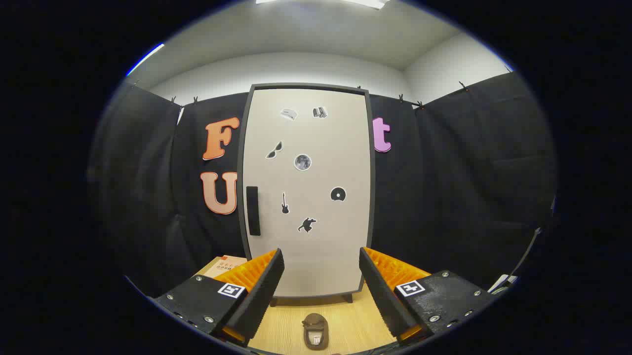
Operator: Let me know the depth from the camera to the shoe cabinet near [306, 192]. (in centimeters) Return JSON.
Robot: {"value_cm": 41.2}
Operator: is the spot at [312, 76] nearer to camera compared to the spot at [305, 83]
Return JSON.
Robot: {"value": false}
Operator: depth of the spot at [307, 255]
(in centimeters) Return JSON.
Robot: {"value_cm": 41.4}
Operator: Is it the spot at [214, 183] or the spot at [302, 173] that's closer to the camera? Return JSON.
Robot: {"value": "spot at [302, 173]"}
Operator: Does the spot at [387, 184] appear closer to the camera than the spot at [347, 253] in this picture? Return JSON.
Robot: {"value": false}
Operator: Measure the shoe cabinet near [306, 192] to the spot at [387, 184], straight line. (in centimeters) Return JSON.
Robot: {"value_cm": 77.0}
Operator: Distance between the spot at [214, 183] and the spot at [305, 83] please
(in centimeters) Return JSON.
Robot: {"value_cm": 89.9}
